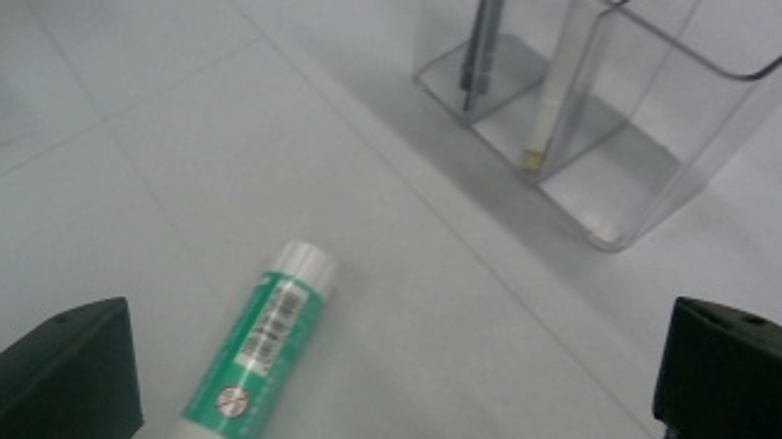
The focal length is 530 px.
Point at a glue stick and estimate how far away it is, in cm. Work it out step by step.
Position in the image: (247, 377)
Edges: (211, 365), (276, 398)
Size in the image = √((276 - 211)² + (398 - 365)²) = 73 px
Physical size ≈ 2.3 cm
Distance = focal length × physical size / size in the image = 530 × 2.3 / 73 = 16.7 cm
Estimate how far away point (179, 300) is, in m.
0.208
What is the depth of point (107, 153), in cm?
24.6
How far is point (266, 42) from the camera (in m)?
0.270
